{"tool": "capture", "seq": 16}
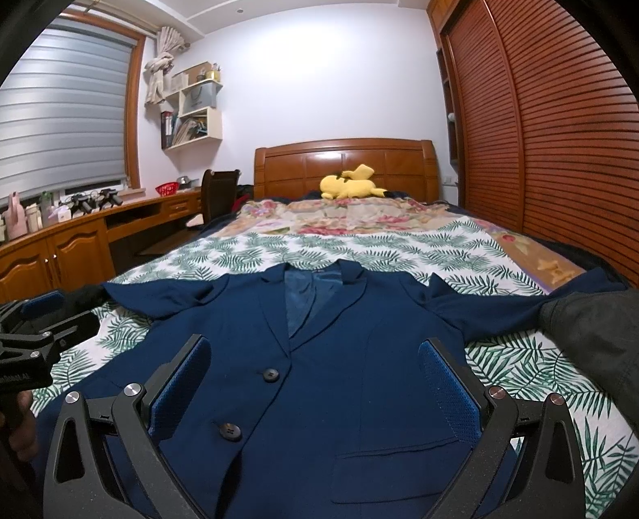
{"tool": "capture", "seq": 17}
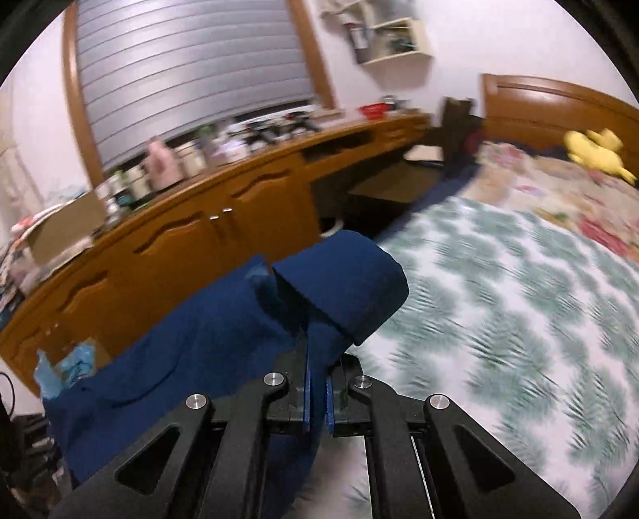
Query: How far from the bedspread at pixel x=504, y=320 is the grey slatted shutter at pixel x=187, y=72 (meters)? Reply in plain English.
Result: The 3D distance between the grey slatted shutter at pixel x=187, y=72 and the bedspread at pixel x=504, y=320 comes to 1.56 m.
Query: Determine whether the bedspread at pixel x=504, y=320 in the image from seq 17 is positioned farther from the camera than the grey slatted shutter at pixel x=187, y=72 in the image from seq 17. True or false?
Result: False.
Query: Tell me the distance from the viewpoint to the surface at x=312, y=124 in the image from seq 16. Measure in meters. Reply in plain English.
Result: The surface at x=312, y=124 in the image from seq 16 lies at roughly 1.85 m from the camera.
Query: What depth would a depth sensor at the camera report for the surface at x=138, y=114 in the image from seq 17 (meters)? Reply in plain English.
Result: In camera coordinates, the surface at x=138, y=114 in the image from seq 17 has a depth of 0.82 m.
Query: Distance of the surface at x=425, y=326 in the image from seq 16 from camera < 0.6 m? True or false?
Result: True.
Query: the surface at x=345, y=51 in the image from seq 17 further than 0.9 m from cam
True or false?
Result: True.
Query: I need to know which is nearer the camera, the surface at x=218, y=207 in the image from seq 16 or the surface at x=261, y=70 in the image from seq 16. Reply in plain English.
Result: Comparing how far the surface at x=218, y=207 in the image from seq 16 and the surface at x=261, y=70 in the image from seq 16 are from the camera, the nearer is the surface at x=218, y=207 in the image from seq 16.
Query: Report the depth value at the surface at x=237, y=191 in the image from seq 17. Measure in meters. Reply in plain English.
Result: Looking through the camera, the surface at x=237, y=191 in the image from seq 17 is about 0.85 m away.
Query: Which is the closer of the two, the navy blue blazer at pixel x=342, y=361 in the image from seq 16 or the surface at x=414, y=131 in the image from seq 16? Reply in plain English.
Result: Checking the navy blue blazer at pixel x=342, y=361 in the image from seq 16 against the surface at x=414, y=131 in the image from seq 16, the one with less depth is the navy blue blazer at pixel x=342, y=361 in the image from seq 16.
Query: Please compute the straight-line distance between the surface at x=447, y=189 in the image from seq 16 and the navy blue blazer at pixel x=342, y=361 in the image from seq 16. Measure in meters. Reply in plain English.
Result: The surface at x=447, y=189 in the image from seq 16 and the navy blue blazer at pixel x=342, y=361 in the image from seq 16 sit about 2.01 m from each other.
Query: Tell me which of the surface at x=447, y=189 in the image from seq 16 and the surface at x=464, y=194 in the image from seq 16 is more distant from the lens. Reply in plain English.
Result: Looking at the surface at x=447, y=189 in the image from seq 16 and the surface at x=464, y=194 in the image from seq 16, the one further back is the surface at x=447, y=189 in the image from seq 16.
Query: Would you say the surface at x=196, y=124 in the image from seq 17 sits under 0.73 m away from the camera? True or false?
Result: False.
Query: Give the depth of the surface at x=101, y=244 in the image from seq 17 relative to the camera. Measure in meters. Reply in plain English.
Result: The z-distance from the camera to the surface at x=101, y=244 in the image from seq 17 is 0.57 m.
